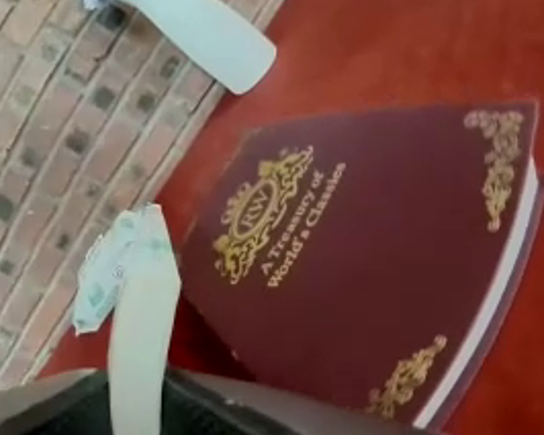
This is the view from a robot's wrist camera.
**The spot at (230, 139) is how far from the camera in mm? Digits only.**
417

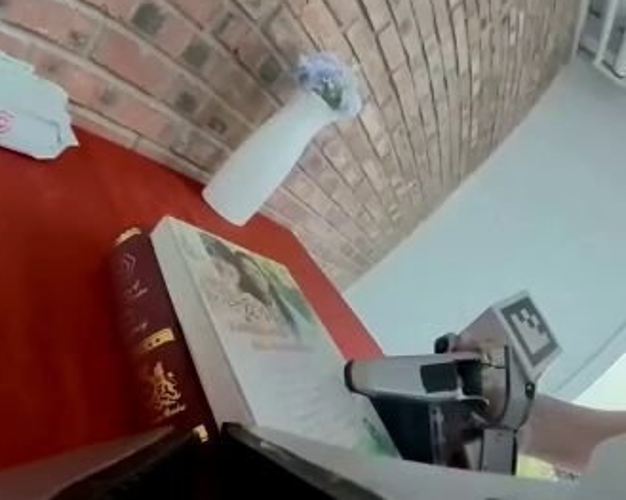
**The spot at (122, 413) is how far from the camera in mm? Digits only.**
104

